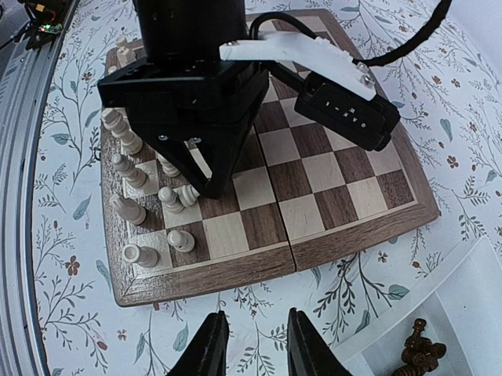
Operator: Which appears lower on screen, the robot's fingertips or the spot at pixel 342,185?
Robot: In the photo, the robot's fingertips appear lower than the spot at pixel 342,185.
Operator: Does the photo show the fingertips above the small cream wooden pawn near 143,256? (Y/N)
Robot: N.
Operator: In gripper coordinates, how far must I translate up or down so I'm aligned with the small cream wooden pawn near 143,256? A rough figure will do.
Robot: Move 3cm down.
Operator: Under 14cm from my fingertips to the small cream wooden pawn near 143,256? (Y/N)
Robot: Y
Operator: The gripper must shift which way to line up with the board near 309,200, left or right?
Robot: For the board, it's right.
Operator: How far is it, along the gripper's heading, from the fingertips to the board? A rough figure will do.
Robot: It's 12cm.
